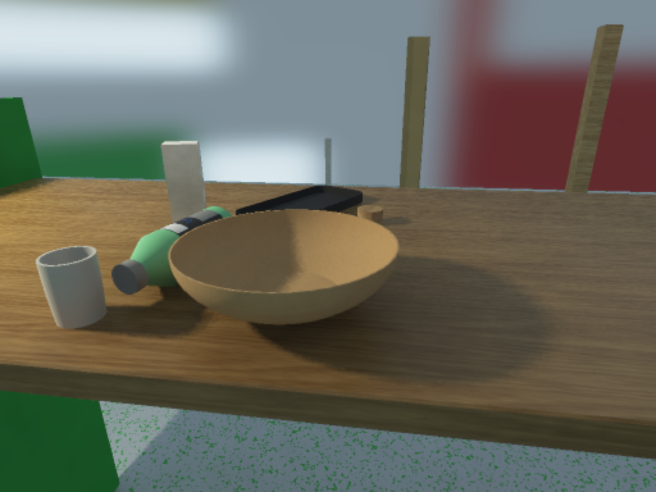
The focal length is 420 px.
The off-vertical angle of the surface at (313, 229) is 32°.
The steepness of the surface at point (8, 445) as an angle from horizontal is 90°.
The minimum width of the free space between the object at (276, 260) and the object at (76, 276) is 62 millimeters.
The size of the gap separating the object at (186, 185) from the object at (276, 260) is 145 millimeters.
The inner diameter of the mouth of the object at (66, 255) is 40 millimeters.
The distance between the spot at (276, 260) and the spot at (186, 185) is 201 millimeters.
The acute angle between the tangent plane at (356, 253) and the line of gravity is 47°.
